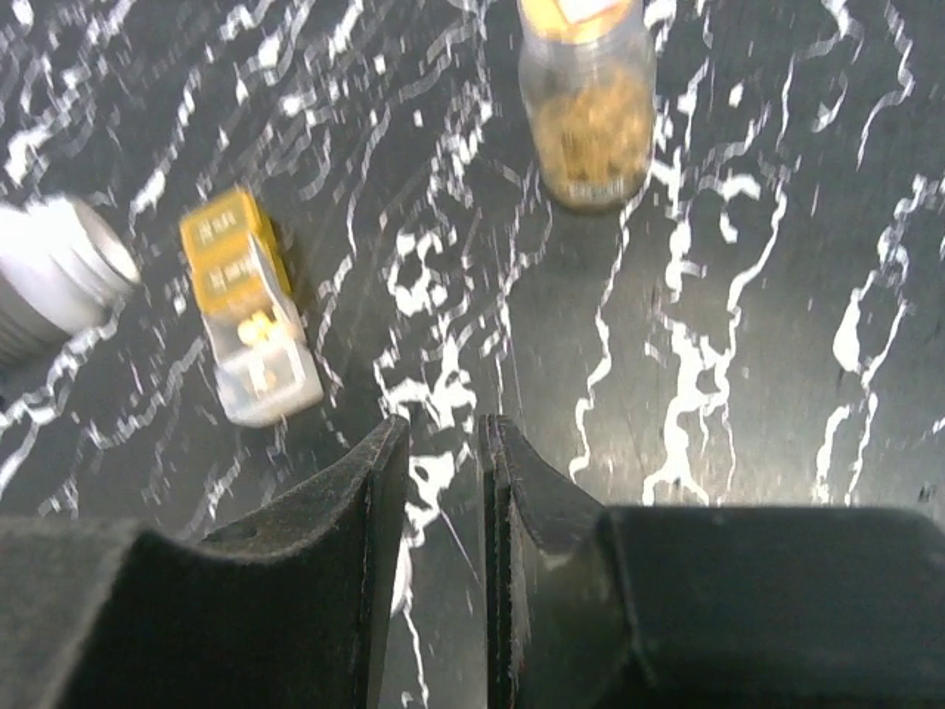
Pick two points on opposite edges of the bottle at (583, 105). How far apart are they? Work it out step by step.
True span ≈ 4.9 cm
Edges: (524, 105), (653, 105)
Apparent span = 653 - 524 = 129 px
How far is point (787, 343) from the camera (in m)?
0.225
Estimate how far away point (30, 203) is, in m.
0.369
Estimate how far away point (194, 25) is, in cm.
37.9
